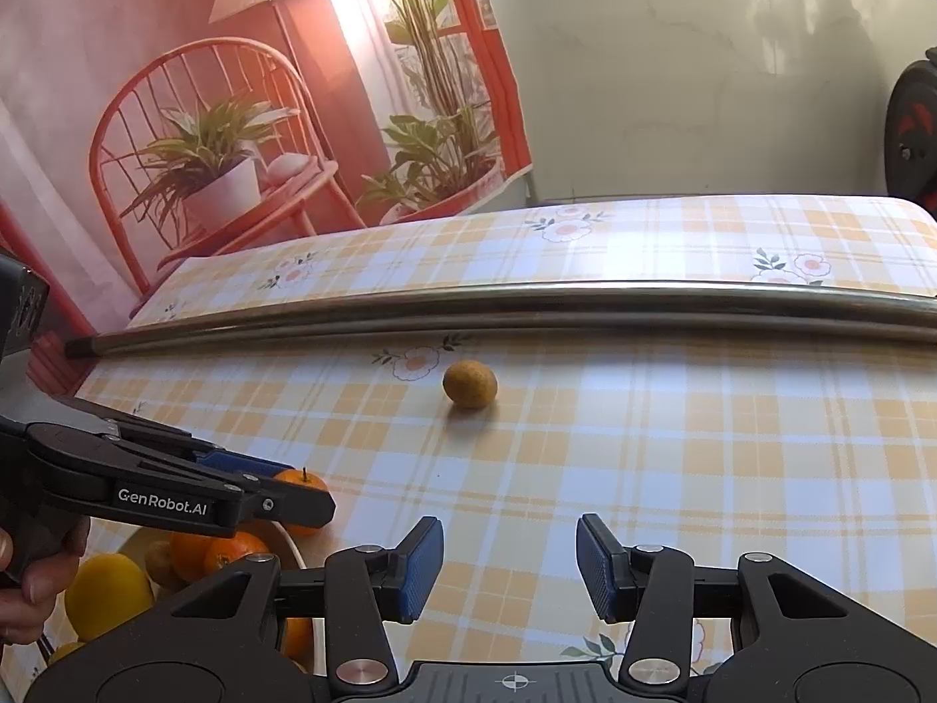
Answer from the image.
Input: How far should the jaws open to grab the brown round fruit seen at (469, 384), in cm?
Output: I'd estimate 3.0 cm.
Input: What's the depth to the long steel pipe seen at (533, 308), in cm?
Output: Somewhere near 28.7 cm.
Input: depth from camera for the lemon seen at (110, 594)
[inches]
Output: 7.6 in, roughly.
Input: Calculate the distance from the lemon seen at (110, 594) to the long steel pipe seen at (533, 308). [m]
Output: My estimate is 0.298 m.
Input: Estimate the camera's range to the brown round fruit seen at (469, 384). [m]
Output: It's roughly 0.262 m from the lens.
